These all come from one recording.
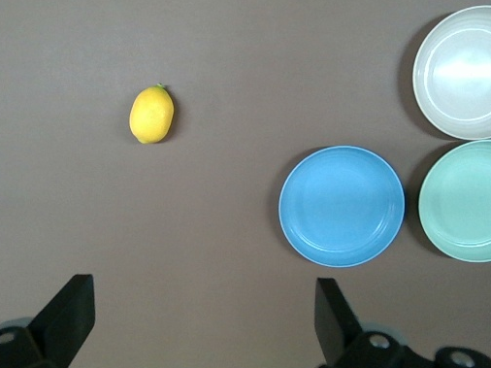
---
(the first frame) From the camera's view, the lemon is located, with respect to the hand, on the left.
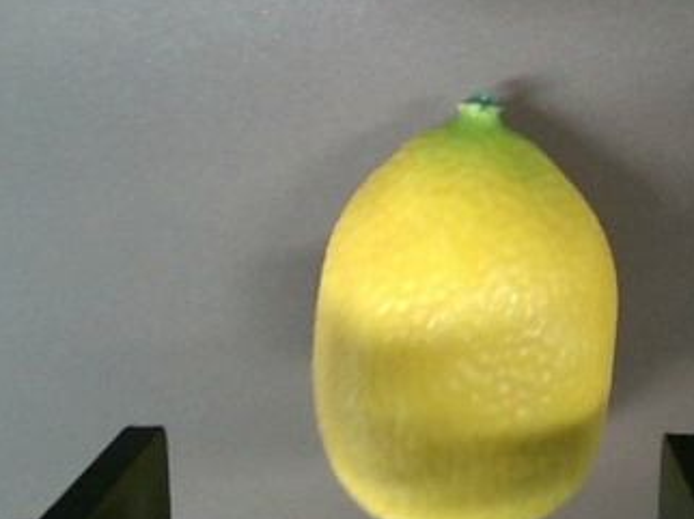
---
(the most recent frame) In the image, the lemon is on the right.
